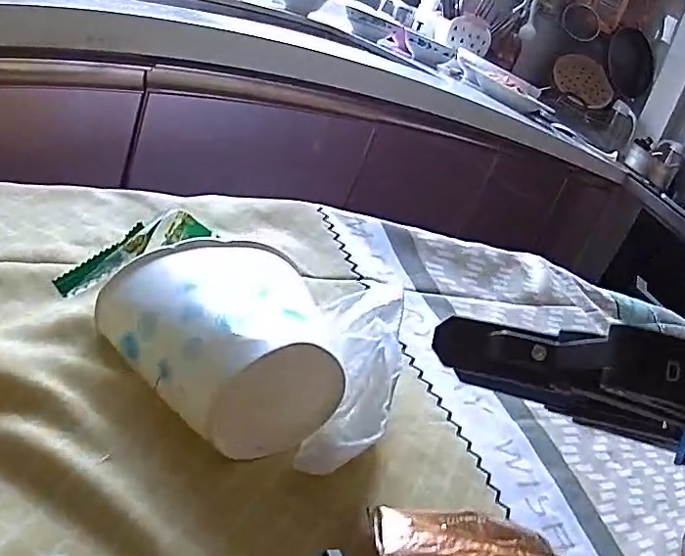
Q: I'd like to know which is nearer the camera: point (56, 507) or point (310, 62). Tell me briefly.
A: It's point (56, 507).
Q: how far is it point (201, 478) to point (8, 156)
Roughly is fine. Tell me briefly.
A: Straight line: 43 centimeters.
Q: If I'm looking through this camera, how far away is point (159, 516)? Roughly is fine. Tell me briefly.
A: Its depth is about 17 centimeters.
Q: what is distance of point (8, 156) to the camera
Roughly is fine. Tell me briefly.
A: About 49 centimeters.
Q: which is nearer, point (201, 478) or point (680, 351)
Tell me briefly.
A: Going with point (680, 351).
Q: What depth would a depth sensor at the camera report for point (51, 223)? Roughly is fine. Tell me briefly.
A: About 29 centimeters.
